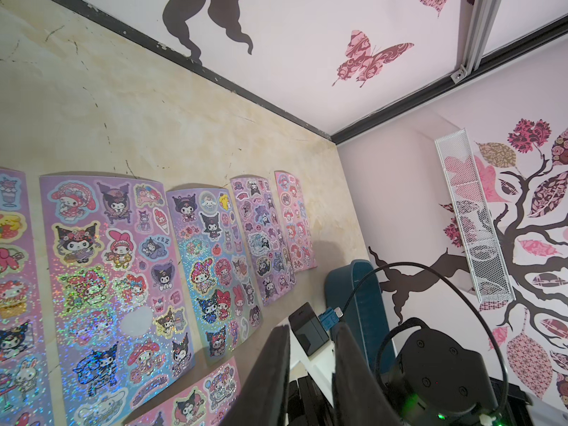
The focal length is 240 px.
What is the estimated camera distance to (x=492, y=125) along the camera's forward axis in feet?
1.984

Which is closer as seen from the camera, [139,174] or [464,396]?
[464,396]

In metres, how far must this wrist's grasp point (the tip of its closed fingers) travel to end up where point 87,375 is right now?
0.170

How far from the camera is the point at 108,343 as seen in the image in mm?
189

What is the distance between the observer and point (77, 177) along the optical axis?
199 mm

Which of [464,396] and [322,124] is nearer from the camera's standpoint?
[464,396]

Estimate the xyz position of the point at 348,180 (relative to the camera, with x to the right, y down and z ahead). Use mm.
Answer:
(237, -113, 837)

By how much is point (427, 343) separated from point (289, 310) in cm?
20.6

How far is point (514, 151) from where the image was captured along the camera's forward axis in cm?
58.1

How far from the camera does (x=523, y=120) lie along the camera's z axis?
22.34 inches

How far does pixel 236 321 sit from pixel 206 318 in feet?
0.126

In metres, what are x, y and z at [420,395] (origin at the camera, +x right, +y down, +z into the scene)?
(0.103, 0.128, 0.173)

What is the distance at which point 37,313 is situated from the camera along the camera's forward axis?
166 mm

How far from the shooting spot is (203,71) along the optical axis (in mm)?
376

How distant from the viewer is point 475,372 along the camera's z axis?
0.581 ft

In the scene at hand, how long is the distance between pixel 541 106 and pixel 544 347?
1.958 feet

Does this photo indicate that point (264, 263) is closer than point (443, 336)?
No

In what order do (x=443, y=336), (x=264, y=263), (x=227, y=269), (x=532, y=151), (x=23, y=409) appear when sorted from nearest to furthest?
1. (x=23, y=409)
2. (x=443, y=336)
3. (x=227, y=269)
4. (x=264, y=263)
5. (x=532, y=151)

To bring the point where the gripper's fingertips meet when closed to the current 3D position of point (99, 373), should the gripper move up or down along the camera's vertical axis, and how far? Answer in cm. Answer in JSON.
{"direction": "down", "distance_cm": 5.6}

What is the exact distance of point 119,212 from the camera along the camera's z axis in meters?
0.215

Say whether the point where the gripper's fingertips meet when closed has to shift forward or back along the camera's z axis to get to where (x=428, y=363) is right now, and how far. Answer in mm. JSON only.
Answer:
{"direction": "forward", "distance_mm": 89}

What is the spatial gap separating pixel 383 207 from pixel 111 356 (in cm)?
75.7

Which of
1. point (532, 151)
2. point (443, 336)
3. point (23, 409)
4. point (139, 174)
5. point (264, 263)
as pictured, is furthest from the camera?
point (532, 151)

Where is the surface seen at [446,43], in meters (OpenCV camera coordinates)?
(0.384, -0.374, 0.511)

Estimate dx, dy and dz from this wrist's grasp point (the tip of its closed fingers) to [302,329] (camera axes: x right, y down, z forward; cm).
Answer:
(0.8, 5.0, 11.9)

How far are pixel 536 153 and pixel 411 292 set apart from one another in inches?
19.81

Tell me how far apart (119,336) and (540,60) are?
38.46 inches
